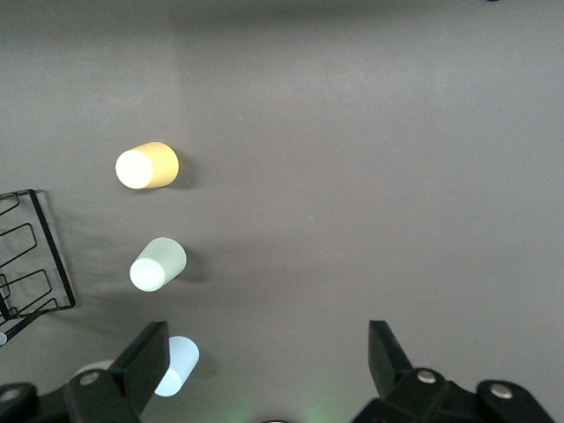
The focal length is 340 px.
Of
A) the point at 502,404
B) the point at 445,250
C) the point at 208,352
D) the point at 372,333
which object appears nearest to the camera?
the point at 502,404

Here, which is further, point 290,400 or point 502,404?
point 290,400

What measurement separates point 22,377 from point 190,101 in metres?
0.644

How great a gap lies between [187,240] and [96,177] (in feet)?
0.618

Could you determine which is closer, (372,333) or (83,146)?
(372,333)

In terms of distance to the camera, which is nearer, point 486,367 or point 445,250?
point 445,250

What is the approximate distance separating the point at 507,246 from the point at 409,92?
329 millimetres

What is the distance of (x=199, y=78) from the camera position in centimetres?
54.8

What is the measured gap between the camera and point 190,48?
21.17 inches

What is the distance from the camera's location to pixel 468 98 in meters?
0.552

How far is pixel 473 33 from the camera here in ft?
1.739

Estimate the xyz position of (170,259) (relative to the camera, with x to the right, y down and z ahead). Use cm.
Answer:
(-19.0, 7.8, 56.8)

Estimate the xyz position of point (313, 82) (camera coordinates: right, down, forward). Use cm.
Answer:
(4.7, -21.0, 54.8)

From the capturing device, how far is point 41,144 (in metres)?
0.573

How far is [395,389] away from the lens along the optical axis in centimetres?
10.3

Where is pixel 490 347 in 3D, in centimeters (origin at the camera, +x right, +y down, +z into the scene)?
(40.1, 26.2, 65.7)

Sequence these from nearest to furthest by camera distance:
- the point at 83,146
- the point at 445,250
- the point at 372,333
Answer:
the point at 372,333, the point at 83,146, the point at 445,250

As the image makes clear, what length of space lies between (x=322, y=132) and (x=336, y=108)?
43 mm

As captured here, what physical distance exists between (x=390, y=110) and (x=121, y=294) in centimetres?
58.3

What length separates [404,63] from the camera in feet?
1.773

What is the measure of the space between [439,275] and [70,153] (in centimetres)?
68.4

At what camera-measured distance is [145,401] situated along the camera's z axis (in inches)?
4.95

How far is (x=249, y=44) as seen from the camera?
0.536m
